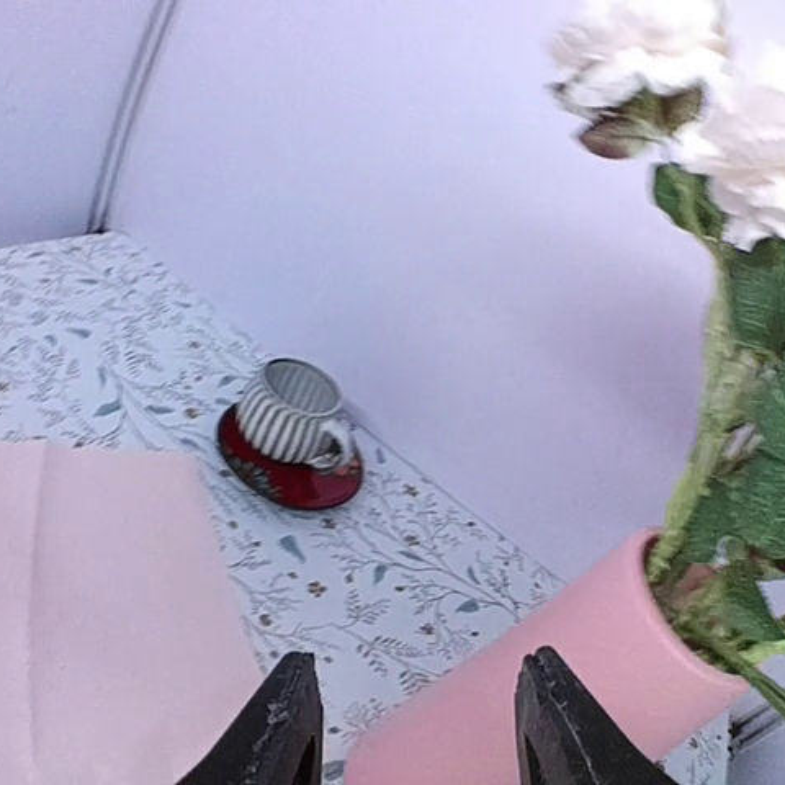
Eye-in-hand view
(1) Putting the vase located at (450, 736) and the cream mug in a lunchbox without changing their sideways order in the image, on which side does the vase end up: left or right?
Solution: right
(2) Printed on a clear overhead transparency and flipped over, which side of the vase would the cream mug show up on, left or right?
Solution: right
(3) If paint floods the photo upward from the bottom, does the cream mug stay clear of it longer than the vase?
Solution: yes
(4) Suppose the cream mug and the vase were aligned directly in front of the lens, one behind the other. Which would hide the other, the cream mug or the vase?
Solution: the vase
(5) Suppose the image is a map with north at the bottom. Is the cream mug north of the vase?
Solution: no
